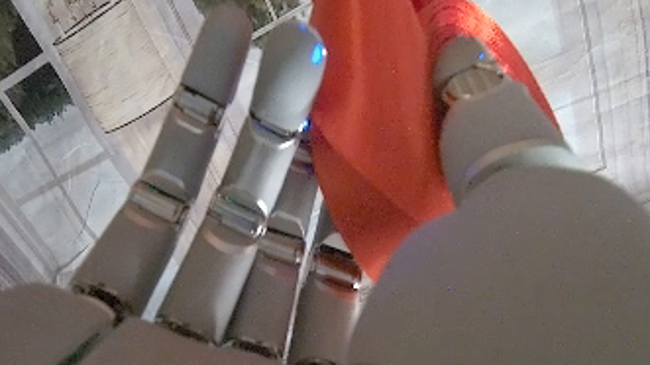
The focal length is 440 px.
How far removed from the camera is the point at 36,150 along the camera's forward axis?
0.564 m

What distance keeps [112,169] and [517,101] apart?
1.876ft

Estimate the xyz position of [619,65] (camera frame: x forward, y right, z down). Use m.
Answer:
(0.521, 0.316, -0.112)

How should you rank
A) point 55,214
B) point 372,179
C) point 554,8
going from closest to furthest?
point 372,179 < point 554,8 < point 55,214

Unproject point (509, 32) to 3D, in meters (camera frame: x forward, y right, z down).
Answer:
(0.512, 0.195, -0.144)

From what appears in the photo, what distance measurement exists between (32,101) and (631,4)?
0.688 m

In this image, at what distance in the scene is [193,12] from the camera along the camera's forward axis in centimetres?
50.8

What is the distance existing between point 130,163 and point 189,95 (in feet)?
1.632

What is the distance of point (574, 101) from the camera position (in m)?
0.535

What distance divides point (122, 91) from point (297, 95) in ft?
1.629

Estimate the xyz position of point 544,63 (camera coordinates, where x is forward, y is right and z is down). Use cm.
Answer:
(52.1, 23.8, -11.6)

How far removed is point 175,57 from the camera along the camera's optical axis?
1.714 feet

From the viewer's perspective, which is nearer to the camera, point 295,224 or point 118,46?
point 295,224

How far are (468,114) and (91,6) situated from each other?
0.532 metres

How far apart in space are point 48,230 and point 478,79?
2.205ft

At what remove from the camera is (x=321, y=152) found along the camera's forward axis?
0.117 meters

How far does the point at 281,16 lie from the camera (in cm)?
51.0

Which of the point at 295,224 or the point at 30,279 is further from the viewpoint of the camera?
the point at 30,279

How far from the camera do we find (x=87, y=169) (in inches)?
22.40

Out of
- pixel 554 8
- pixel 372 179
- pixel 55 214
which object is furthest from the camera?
pixel 55 214

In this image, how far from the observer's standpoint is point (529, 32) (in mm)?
512

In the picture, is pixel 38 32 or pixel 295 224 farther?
pixel 38 32

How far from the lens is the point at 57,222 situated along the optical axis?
0.599 metres
